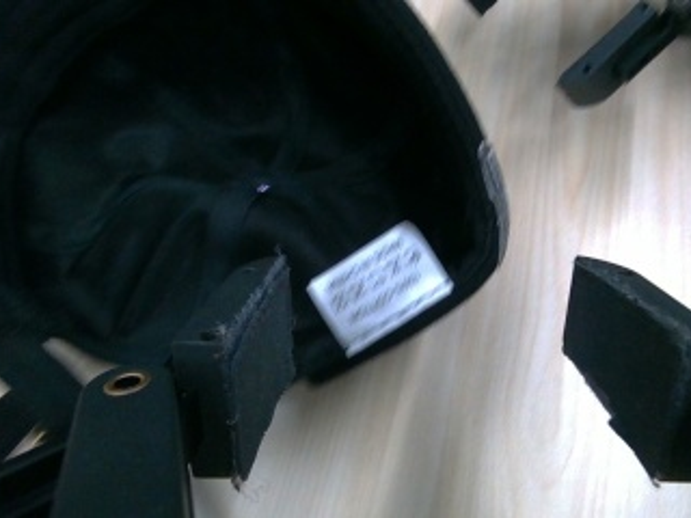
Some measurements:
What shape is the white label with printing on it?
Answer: The white label is rectangular.
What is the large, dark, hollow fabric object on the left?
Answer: It looks like a black cap seen from the inside.
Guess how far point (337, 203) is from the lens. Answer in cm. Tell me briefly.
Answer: In this image, the depth of point (337, 203) is roughly 20 cm.
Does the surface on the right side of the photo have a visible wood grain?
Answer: Yes, the surface has a visible wood grain.
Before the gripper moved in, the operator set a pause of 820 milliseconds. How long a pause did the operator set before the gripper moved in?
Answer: The operator set a pause of 820 milliseconds.
